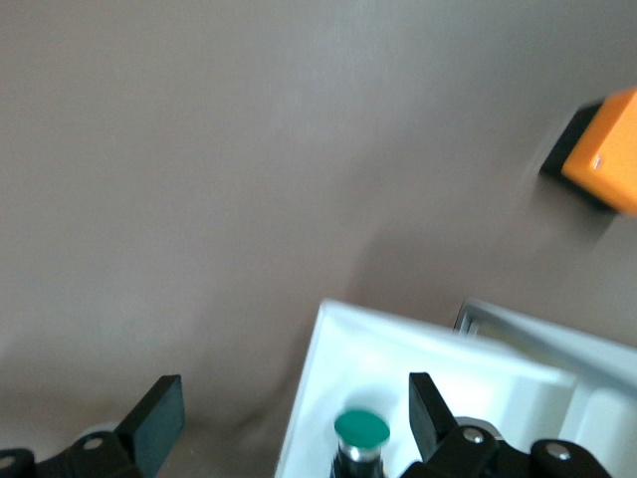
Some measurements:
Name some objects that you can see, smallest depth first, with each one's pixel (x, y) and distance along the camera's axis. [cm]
- green capped bottle: [361, 433]; 25.0 cm
- orange and black box: [595, 155]; 29.5 cm

